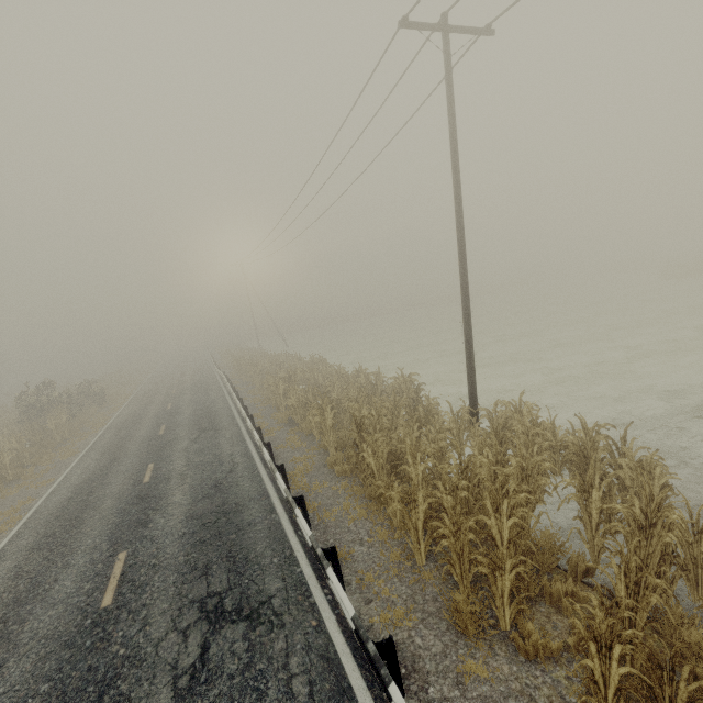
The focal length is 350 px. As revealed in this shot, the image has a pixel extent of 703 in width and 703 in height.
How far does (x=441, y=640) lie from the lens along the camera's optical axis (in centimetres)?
516

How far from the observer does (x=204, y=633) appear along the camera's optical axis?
5762mm

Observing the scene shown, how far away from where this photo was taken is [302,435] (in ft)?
47.1

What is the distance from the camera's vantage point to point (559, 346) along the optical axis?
22.9 metres

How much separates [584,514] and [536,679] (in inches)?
104

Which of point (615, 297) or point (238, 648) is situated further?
point (615, 297)

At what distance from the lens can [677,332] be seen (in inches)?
827

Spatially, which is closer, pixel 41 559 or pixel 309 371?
pixel 41 559

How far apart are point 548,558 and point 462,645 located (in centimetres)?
212

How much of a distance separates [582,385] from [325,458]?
11616mm

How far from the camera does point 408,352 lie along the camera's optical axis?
102 feet

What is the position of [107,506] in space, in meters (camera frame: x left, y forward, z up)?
(7.53, 10.84, -4.79)

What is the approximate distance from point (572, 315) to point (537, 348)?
12.8 metres

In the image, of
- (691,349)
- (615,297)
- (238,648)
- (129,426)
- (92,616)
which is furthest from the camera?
(615,297)

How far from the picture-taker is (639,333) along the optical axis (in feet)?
73.4

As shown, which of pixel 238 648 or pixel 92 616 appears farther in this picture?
pixel 92 616

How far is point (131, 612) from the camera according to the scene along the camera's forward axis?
6.46 meters

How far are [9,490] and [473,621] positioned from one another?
61.4 ft

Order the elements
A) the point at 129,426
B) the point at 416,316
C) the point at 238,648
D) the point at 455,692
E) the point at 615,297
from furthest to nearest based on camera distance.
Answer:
1. the point at 416,316
2. the point at 615,297
3. the point at 129,426
4. the point at 238,648
5. the point at 455,692

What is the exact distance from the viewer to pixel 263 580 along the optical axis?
22.0ft

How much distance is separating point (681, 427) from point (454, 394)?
831cm

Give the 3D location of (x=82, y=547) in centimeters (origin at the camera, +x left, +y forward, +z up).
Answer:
(679, 889, -496)
